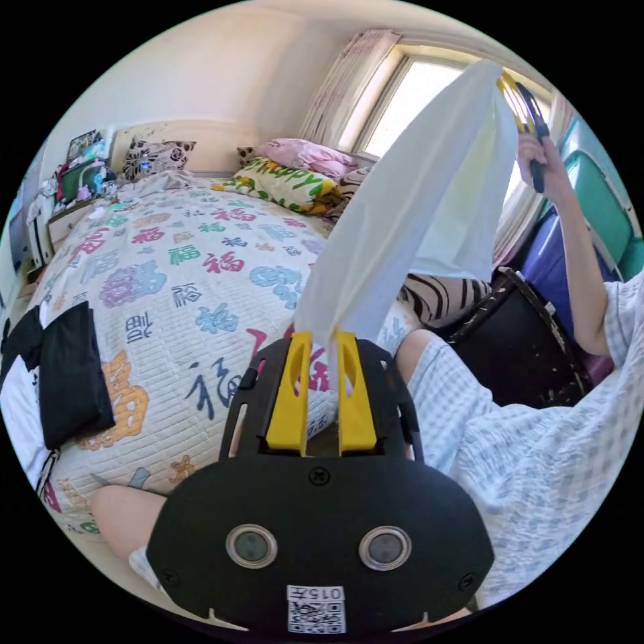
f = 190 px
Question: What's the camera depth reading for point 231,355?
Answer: Somewhere near 36.6 cm.

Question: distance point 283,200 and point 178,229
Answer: Straight line: 84.9 cm.

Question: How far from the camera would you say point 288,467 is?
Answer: That's 4.8 cm.

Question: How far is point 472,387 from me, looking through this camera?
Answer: It's roughly 37.8 cm from the lens.

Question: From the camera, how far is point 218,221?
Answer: Looks like 72.0 cm.

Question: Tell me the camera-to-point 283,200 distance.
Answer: Its depth is about 117.6 cm.

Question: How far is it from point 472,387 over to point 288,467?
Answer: roughly 51.4 cm

